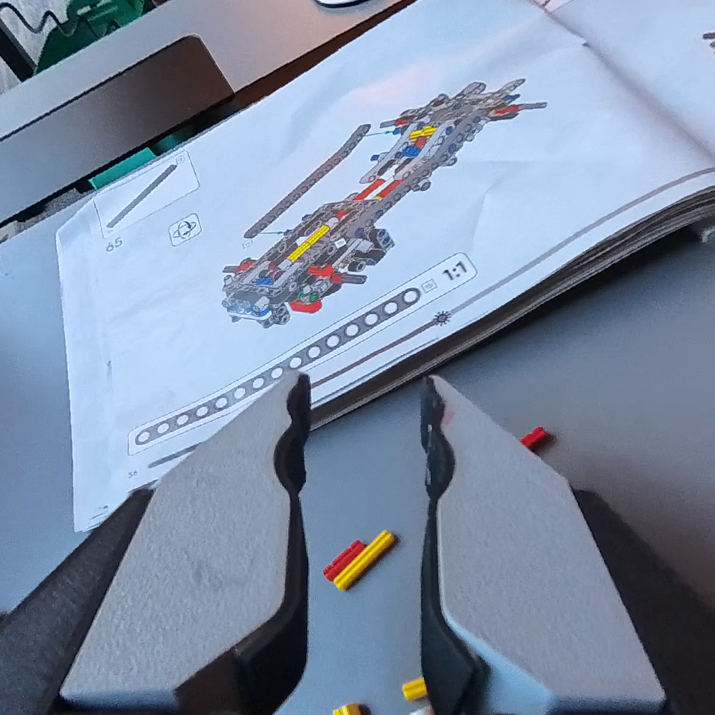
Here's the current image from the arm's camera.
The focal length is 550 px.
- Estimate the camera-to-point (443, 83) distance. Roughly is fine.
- Roughly 26 cm.
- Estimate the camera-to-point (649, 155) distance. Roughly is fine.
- Roughly 20 cm.
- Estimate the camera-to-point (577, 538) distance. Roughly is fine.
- Roughly 8 cm.
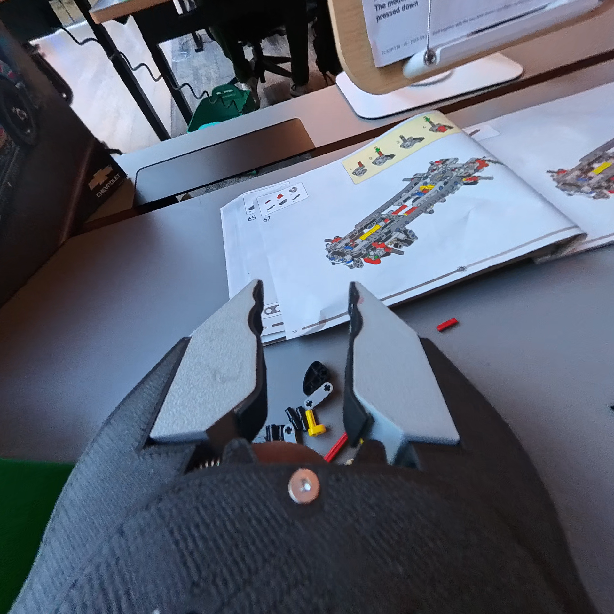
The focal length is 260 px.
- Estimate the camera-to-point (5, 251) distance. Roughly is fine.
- Roughly 28 cm.
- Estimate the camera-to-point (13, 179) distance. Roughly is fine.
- Roughly 27 cm.
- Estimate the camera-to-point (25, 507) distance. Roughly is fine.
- Roughly 13 cm.
